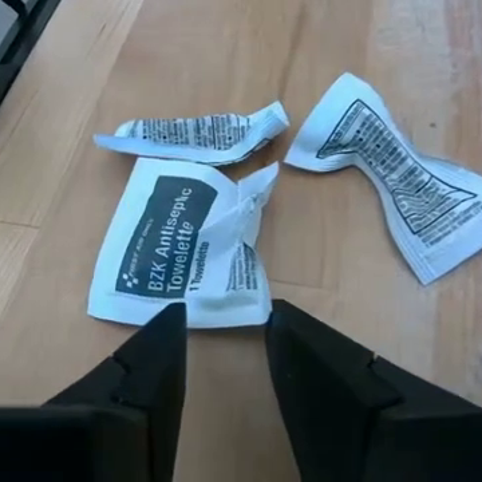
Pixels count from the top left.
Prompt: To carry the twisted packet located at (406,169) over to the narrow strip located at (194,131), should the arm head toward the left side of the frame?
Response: yes

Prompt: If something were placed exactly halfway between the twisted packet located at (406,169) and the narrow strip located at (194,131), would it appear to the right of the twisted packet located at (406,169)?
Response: no

